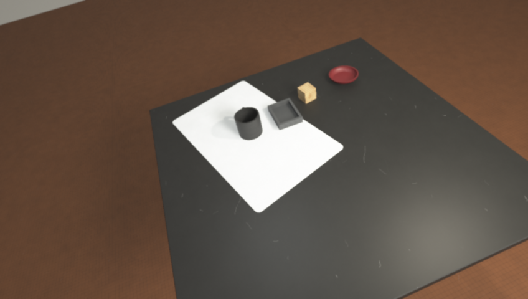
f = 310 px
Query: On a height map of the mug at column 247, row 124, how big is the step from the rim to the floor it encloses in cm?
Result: 6.8 cm.
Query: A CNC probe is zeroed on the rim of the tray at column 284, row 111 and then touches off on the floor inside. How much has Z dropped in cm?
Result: 1.5 cm.
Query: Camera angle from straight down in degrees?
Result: 44°.
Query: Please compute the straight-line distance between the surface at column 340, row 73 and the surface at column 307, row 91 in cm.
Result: 19.9 cm.
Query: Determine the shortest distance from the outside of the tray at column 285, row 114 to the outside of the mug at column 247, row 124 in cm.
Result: 4.6 cm.
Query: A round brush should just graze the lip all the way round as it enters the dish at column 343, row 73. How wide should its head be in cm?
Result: 9.6 cm.
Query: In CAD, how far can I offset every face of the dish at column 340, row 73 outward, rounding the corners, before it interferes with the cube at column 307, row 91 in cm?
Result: 9.2 cm.
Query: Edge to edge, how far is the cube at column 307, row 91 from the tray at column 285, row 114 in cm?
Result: 4.0 cm.
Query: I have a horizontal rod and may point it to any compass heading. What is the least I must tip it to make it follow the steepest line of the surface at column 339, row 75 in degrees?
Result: 2°.
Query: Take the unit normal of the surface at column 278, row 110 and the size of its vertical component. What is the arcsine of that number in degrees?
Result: 89°.
